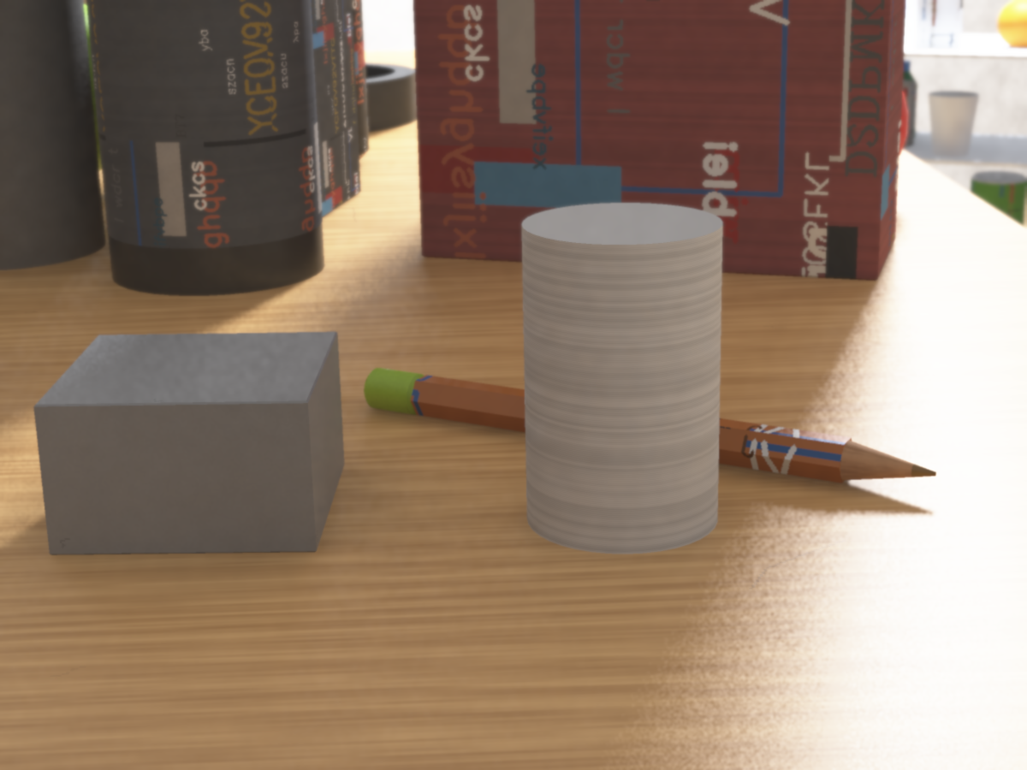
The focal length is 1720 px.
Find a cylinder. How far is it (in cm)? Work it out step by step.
Location: (622, 375)
Edges: (621, 203), (621, 553)
Apparent size = 553 - 203 = 350 px
Physical size ≈ 7.0 cm
Depth = focal length * physical size / apparent size = 1720 * 7.0 / 350 = 34.4 cm
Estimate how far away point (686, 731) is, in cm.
26.4
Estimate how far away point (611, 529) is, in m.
0.330
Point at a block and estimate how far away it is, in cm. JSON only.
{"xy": [192, 444], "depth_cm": 32.8}
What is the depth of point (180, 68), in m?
0.509
